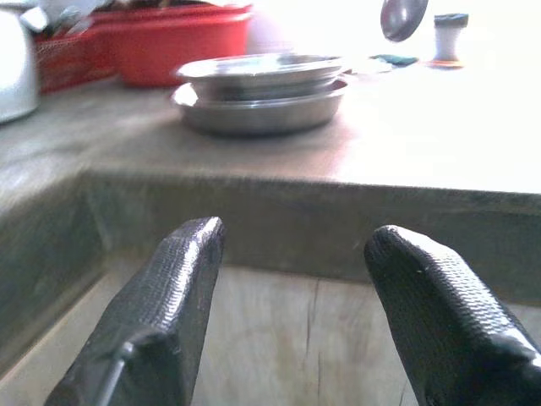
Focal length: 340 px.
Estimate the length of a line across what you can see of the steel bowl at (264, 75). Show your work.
Actual span ≈ 12.3 cm
Opposite edges: (192, 83), (345, 68)
Apparent span = √((345 − 192)² + (83 − 68)²) = 154 px
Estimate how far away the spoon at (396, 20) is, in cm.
59.5
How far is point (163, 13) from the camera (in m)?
0.455
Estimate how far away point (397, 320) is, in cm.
8.3
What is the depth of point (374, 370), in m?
0.312
